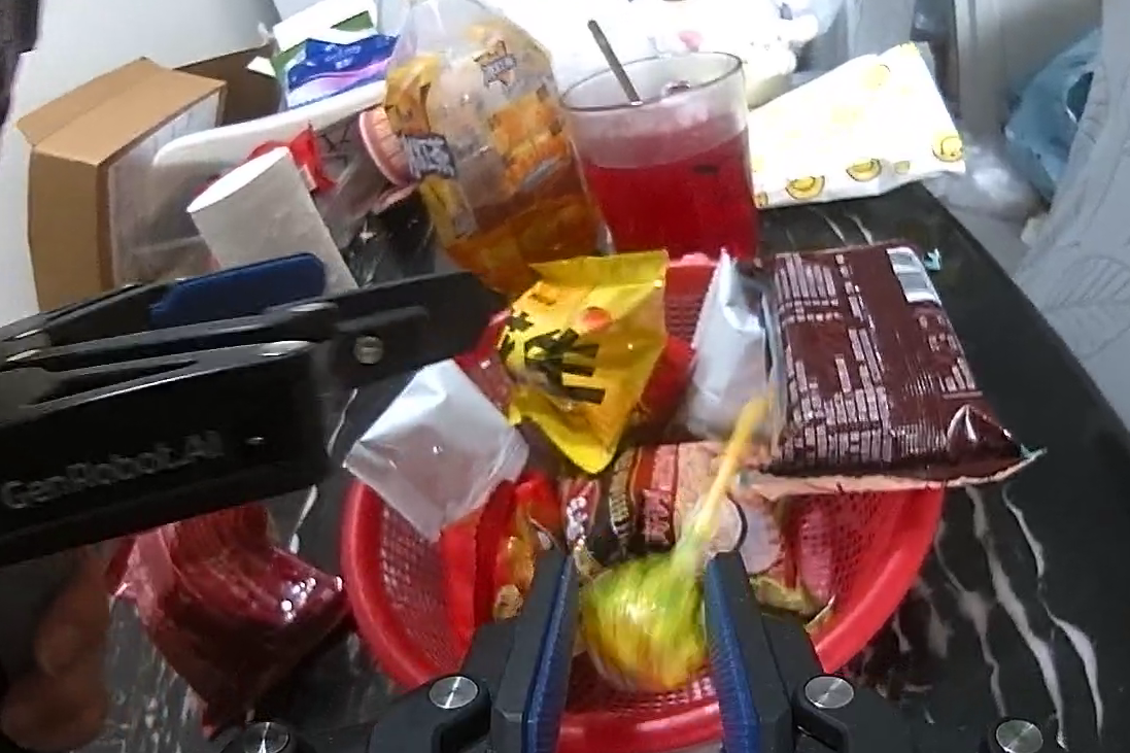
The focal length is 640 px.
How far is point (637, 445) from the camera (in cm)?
19.2
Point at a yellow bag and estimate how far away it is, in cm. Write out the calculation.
Position in the image: (581, 345)
Endpoints: (541, 429), (622, 255)
Size in the image = √((622 - 541)² + (429 - 255)²) = 192 px
Physical size ≈ 6.2 cm
Depth = focal length × physical size / size in the image = 640 × 6.2 / 192 = 20.7 cm
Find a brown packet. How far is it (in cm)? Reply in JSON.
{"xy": [879, 405], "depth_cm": 13.1}
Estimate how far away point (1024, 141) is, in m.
1.27
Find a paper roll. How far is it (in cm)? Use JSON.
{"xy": [254, 214], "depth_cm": 29.1}
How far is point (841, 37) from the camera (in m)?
0.45
